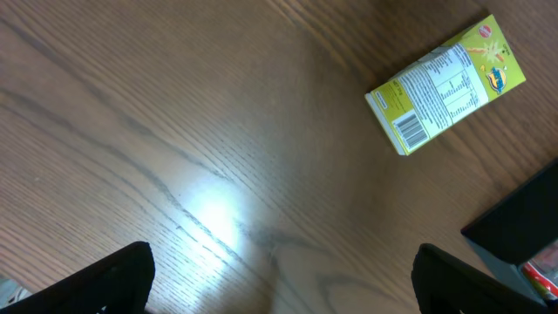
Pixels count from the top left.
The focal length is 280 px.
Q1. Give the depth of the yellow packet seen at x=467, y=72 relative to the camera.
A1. Looks like 11.3 in.

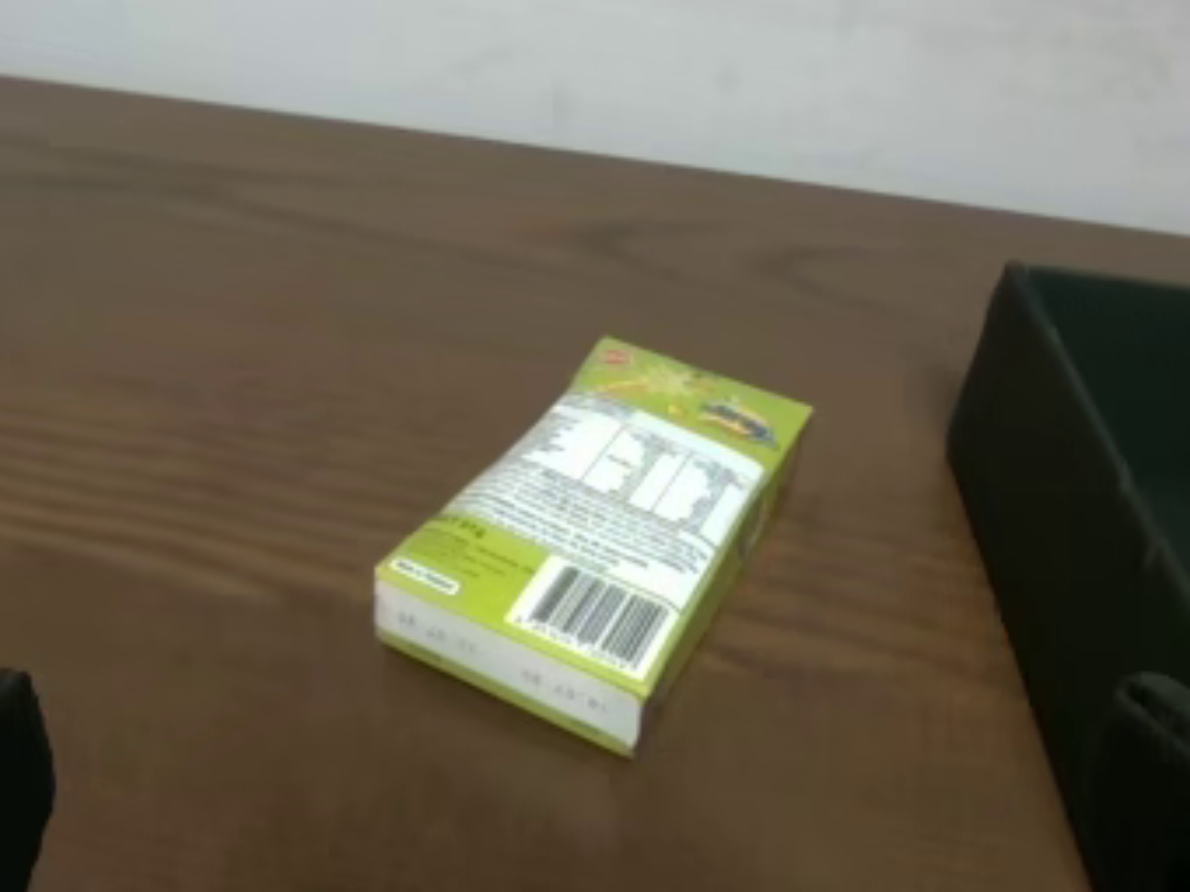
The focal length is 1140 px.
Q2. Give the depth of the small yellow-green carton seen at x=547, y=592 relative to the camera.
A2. Looks like 11.4 in.

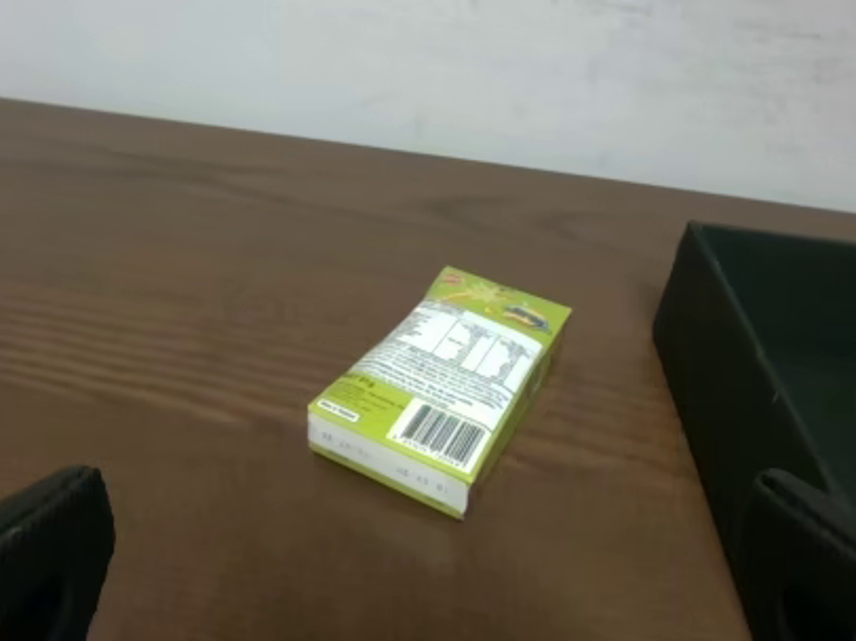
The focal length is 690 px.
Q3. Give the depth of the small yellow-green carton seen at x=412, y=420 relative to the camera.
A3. Looks like 11.5 in.

